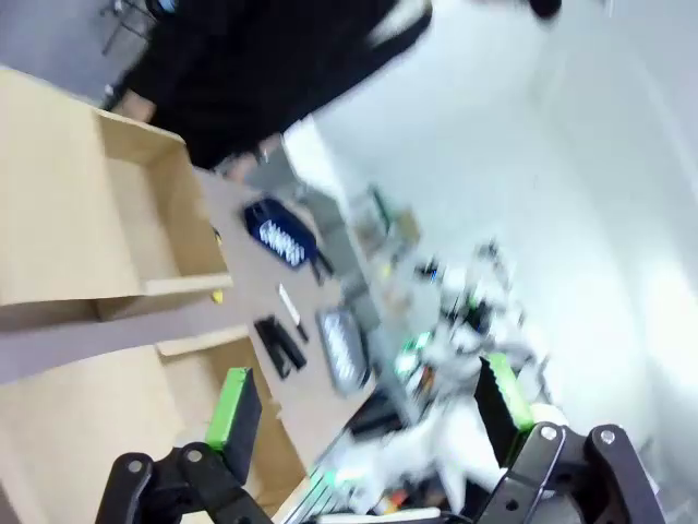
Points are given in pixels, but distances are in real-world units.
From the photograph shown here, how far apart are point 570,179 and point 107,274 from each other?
136.21 inches

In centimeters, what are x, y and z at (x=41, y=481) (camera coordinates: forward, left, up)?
(19.1, 22.2, -15.4)

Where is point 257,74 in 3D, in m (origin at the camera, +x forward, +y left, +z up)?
(0.647, 0.165, 0.349)

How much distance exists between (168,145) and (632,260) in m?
3.079

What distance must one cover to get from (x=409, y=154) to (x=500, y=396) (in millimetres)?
3594

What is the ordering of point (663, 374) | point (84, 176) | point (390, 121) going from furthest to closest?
1. point (390, 121)
2. point (663, 374)
3. point (84, 176)

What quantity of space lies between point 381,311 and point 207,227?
1.522 m

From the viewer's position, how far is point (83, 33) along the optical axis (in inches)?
59.60

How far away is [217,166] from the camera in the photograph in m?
0.833

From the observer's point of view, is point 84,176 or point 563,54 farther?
point 563,54

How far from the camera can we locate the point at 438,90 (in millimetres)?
3019

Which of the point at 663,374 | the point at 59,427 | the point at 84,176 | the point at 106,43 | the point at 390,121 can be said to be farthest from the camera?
the point at 390,121

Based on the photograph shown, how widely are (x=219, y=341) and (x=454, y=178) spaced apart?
315.9cm

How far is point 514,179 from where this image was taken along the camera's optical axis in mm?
3125

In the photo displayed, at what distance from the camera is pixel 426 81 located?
2907mm

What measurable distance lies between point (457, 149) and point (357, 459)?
117.65 inches

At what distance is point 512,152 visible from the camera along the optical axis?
3165mm

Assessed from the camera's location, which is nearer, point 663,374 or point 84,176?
point 84,176

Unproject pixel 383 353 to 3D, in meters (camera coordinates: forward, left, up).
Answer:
(2.101, -0.187, -0.461)

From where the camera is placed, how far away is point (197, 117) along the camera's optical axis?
68.5 centimetres

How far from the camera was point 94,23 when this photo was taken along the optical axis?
1607mm

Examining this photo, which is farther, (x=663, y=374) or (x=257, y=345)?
(x=663, y=374)

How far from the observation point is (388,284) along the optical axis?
7.508ft
